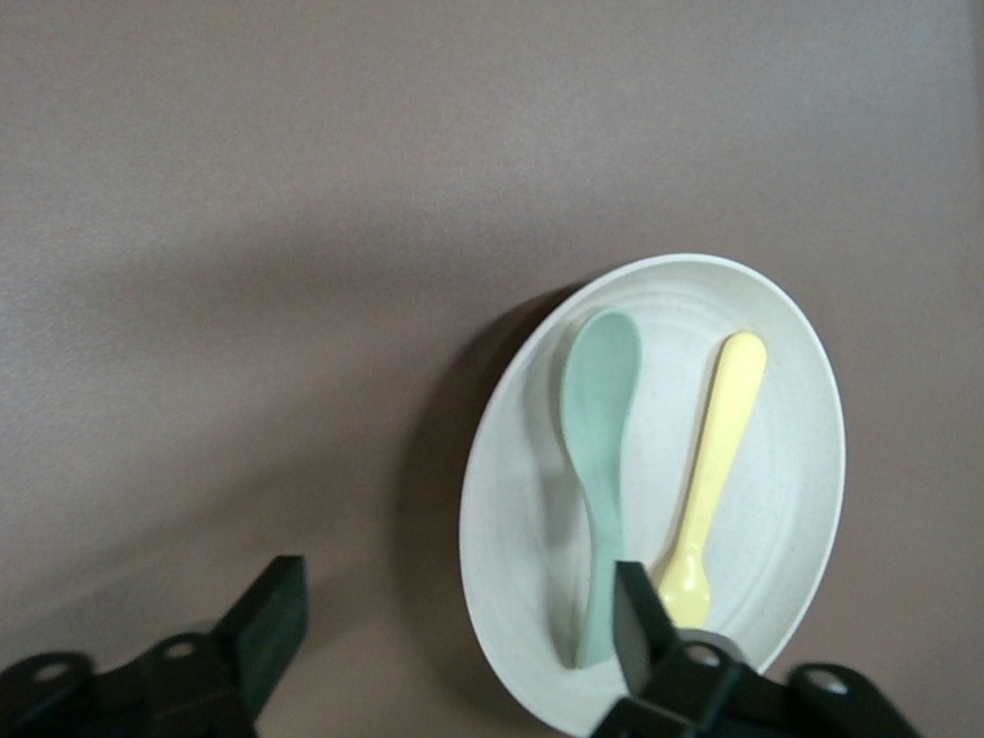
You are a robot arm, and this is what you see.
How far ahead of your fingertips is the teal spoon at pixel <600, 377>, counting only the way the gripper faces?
6.7 cm
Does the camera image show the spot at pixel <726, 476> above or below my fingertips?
above
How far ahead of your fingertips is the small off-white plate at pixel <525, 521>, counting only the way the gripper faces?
7.3 cm
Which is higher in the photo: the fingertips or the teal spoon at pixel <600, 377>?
the teal spoon at pixel <600, 377>
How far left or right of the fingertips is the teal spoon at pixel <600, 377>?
right by 4.9 cm
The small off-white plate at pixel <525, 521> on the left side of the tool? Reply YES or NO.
NO
